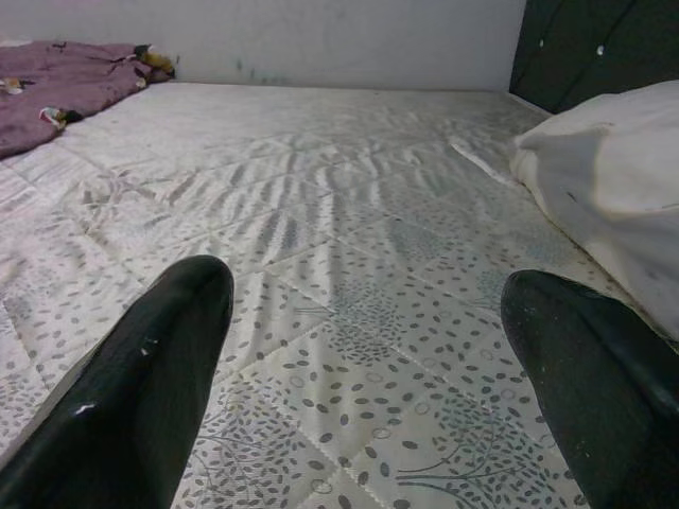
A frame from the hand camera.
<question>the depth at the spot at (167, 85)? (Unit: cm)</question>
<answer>Depth: 126 centimeters.</answer>
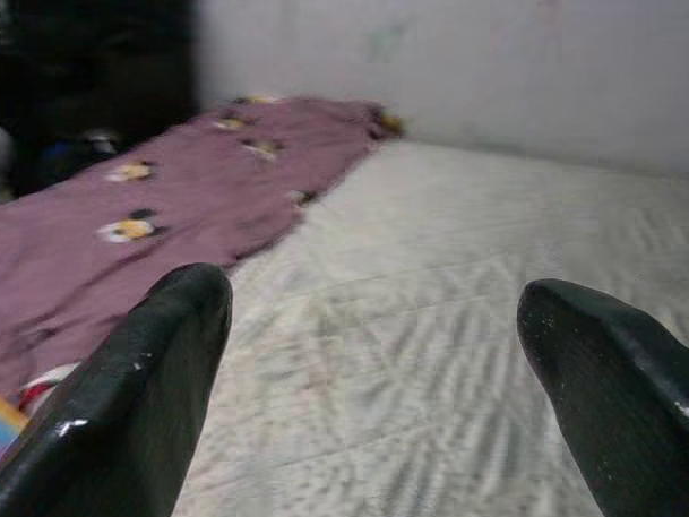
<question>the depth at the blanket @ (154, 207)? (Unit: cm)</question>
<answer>Depth: 95 centimeters.</answer>
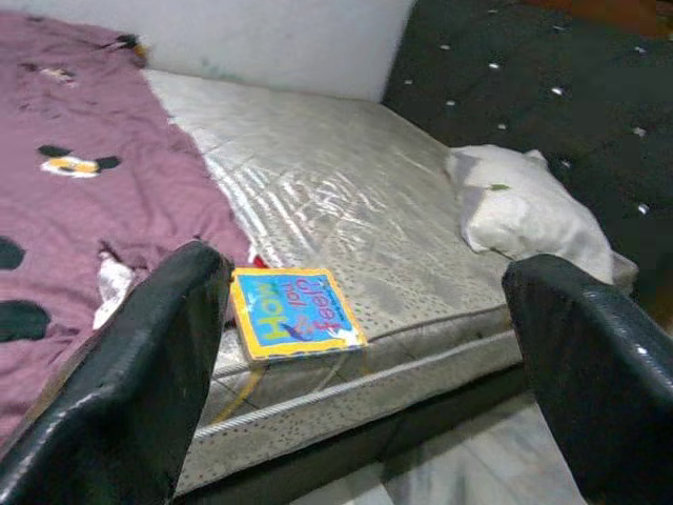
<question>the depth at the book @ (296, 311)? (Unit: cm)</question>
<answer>Depth: 64 centimeters.</answer>
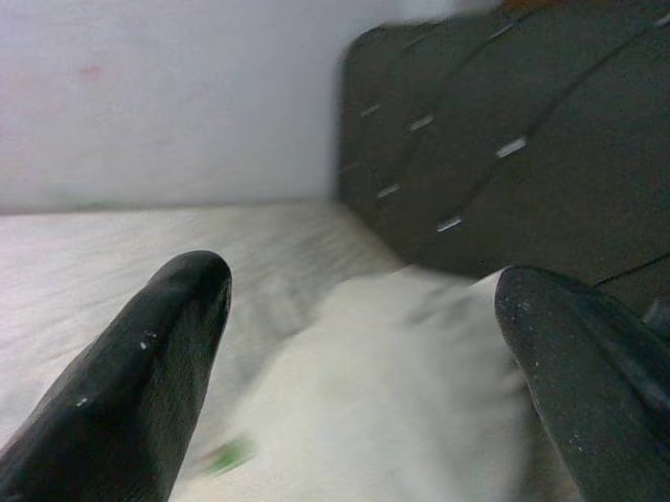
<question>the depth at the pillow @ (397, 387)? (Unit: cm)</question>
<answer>Depth: 42 centimeters.</answer>
